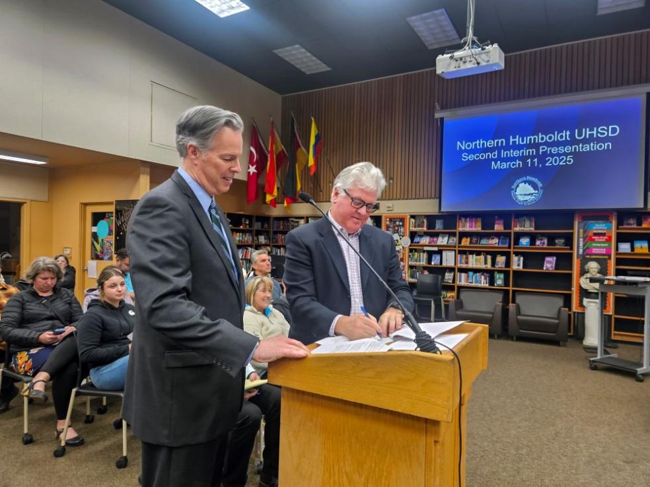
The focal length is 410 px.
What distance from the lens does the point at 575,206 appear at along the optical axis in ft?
22.0

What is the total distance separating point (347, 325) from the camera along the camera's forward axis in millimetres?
1409

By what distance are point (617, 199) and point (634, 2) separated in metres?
2.87

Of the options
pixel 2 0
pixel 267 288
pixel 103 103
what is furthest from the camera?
pixel 103 103

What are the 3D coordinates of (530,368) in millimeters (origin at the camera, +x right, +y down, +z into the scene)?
(2542, 1551, 5105)

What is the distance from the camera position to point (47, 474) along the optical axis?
2.60 meters

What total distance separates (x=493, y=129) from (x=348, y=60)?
10.0ft

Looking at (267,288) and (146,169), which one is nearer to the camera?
(267,288)

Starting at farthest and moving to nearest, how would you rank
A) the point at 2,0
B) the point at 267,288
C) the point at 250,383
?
the point at 2,0
the point at 267,288
the point at 250,383

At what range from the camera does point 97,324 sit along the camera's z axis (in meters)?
3.01

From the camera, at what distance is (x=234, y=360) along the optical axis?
102cm

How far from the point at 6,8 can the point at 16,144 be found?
1707 mm

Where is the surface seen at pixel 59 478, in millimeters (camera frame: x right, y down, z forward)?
(-1642, 1458, 2551)

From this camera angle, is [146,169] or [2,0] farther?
[146,169]

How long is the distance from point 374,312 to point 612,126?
672cm

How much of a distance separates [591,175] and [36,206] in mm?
9529

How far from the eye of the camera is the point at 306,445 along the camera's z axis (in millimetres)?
1233

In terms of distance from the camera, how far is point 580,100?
6777 mm

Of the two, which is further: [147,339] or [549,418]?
[549,418]

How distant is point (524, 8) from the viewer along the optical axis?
6137 mm

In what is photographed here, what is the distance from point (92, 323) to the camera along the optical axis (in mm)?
2990

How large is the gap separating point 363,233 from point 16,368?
3.16 metres

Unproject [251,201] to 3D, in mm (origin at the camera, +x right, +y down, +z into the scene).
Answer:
(-1520, -866, 8500)
